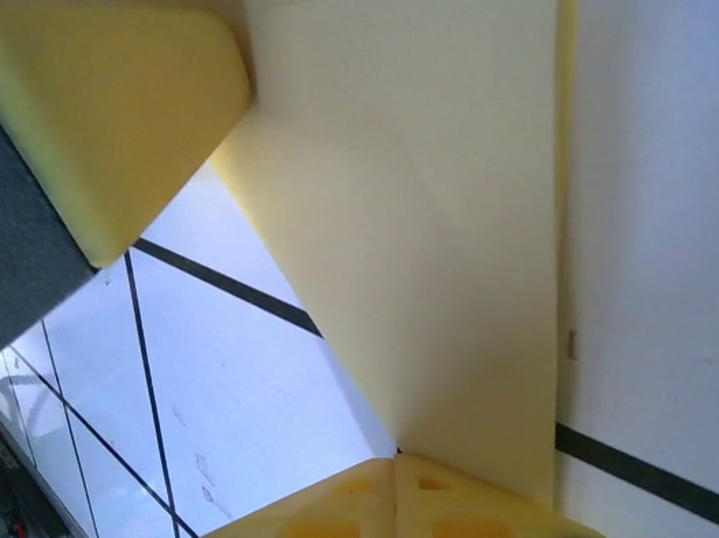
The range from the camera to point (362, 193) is 8 cm.
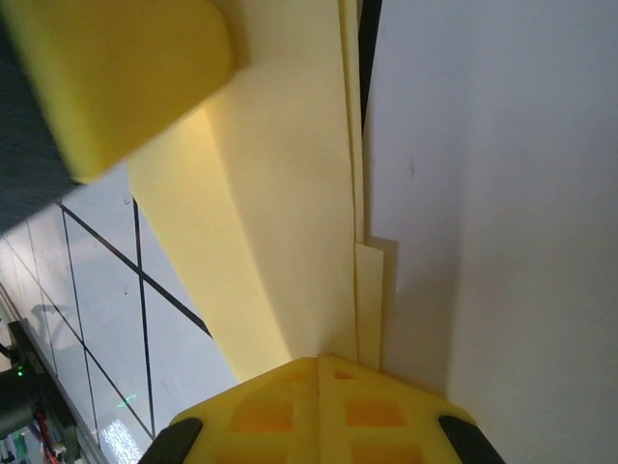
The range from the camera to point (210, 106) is 9 cm.
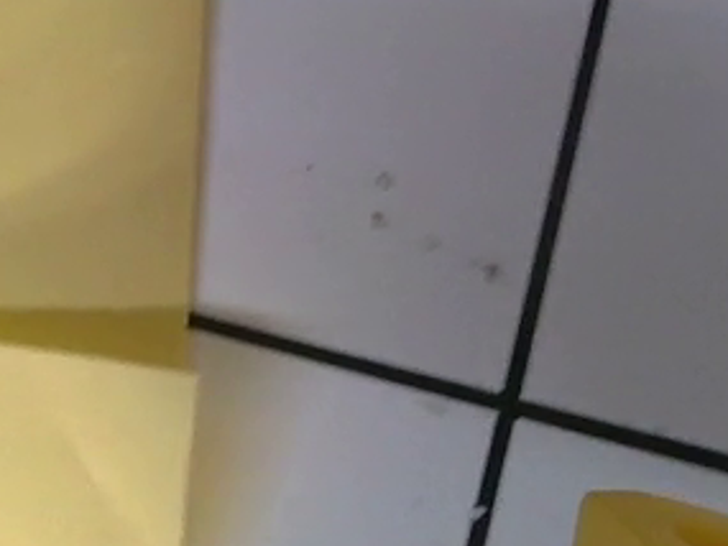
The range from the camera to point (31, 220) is 23 cm.
